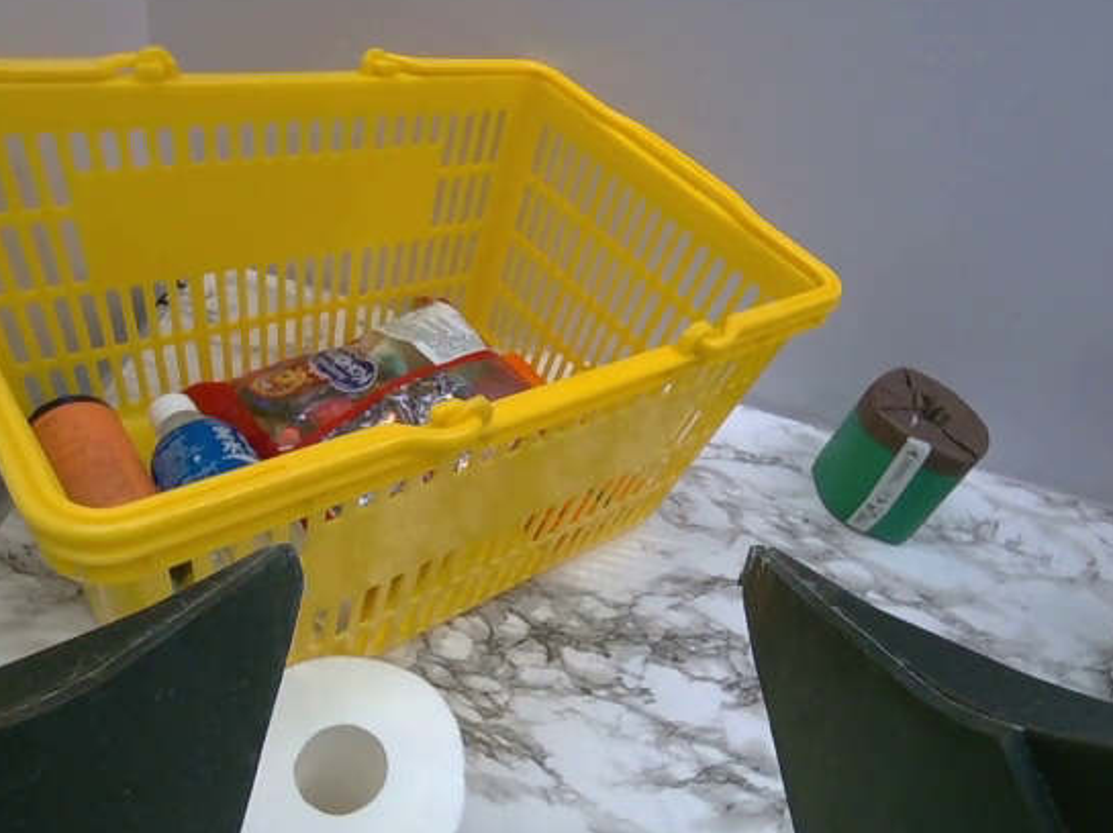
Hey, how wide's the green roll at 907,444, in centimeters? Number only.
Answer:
10
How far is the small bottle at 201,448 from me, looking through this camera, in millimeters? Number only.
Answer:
492
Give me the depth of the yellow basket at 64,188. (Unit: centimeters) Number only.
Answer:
45
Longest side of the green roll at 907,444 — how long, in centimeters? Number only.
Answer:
15
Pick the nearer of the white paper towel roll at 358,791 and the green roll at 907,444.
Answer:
white paper towel roll
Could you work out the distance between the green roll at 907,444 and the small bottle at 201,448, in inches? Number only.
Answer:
21
